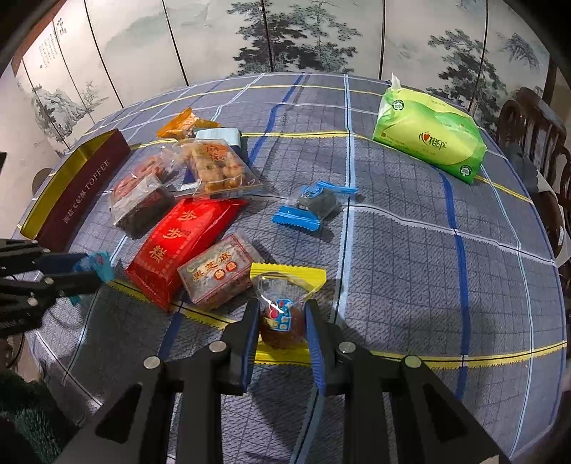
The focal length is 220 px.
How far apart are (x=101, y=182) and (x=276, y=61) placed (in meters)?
0.887

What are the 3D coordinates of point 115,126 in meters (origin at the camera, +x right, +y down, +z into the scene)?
(-0.483, -0.351, 0.426)

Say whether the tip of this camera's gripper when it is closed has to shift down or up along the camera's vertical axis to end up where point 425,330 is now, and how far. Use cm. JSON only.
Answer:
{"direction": "down", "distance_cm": 1.8}

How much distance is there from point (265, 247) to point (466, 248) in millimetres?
171

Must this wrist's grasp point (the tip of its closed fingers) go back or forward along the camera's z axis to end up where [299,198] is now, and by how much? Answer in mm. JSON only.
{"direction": "forward", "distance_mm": 28}

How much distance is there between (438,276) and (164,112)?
553 millimetres

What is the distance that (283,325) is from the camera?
0.338 ft

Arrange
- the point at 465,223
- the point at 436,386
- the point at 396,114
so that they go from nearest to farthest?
the point at 436,386, the point at 465,223, the point at 396,114

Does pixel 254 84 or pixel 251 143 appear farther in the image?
pixel 254 84

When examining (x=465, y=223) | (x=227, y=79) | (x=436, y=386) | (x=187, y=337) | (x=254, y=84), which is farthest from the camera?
(x=227, y=79)

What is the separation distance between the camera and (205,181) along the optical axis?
5.81 inches

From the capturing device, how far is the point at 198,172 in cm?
15.2

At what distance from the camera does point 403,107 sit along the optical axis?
0.581 feet

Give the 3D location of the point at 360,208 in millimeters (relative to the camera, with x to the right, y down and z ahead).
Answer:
(63, -31, 167)

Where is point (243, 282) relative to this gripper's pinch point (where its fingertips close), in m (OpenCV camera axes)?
(-0.024, -0.014, 0.003)

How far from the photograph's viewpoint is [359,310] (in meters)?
0.128

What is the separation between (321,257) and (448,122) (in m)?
0.208

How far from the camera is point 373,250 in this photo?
0.485 feet

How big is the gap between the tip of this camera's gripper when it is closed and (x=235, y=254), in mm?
44

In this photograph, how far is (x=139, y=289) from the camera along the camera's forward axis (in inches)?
5.91

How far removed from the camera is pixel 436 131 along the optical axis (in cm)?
16.4

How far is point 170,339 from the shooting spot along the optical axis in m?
0.127

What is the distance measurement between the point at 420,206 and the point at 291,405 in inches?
7.31

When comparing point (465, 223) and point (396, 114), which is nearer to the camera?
point (465, 223)

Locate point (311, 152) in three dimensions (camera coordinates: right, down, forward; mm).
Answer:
(31, -100, 216)

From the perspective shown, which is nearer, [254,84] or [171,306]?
[171,306]

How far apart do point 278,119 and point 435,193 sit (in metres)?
0.217
